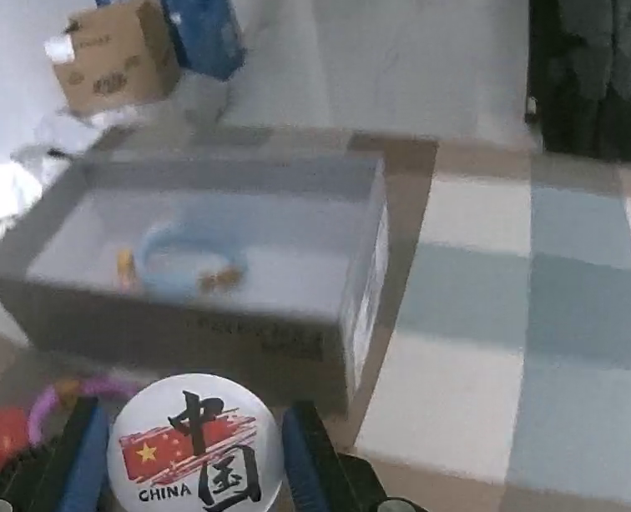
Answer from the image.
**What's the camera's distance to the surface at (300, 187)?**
About 26.0 cm

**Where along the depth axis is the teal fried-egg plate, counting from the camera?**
There isn't a teal fried-egg plate in this view.

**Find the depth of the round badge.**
About 11.1 cm

